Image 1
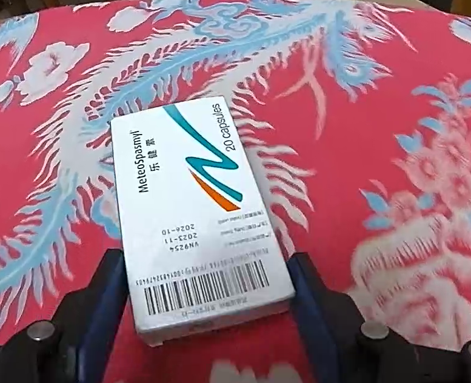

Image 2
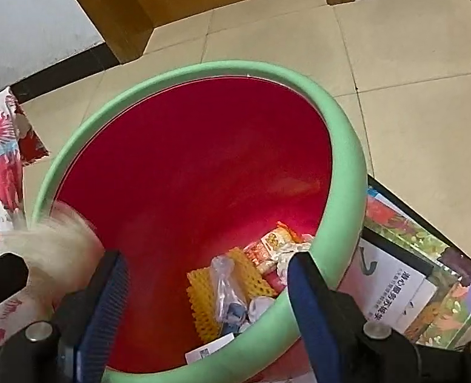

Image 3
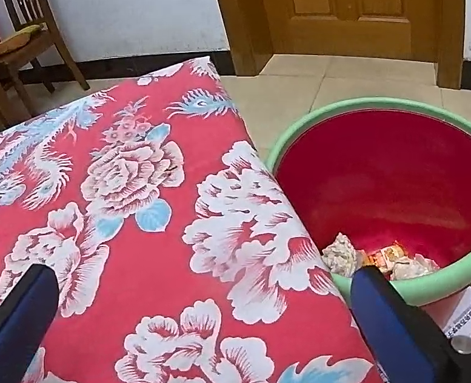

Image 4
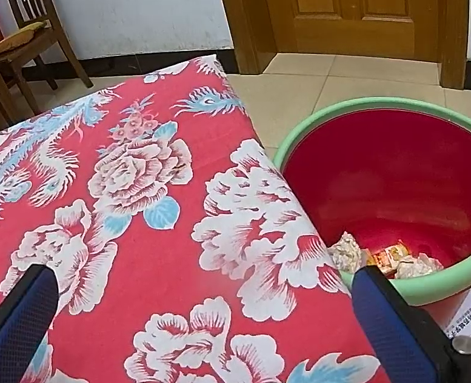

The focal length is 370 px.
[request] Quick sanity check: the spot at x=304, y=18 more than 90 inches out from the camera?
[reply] Nope
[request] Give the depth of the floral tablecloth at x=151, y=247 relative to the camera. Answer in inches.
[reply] 11.3
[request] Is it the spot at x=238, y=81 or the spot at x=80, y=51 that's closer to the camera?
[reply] spot at x=238, y=81
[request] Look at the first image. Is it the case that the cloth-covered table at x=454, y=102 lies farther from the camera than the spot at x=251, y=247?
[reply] Yep
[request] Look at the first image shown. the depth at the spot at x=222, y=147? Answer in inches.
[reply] 5.3
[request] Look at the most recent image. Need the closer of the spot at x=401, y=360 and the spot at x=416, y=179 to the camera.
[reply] spot at x=401, y=360
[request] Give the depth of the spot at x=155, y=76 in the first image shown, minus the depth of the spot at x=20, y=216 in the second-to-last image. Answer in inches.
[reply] -4.9
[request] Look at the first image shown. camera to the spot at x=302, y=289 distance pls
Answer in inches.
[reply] 4.1
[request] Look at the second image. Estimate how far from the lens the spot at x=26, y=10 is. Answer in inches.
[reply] 49.0
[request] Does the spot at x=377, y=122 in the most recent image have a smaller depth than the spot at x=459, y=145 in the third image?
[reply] Nope
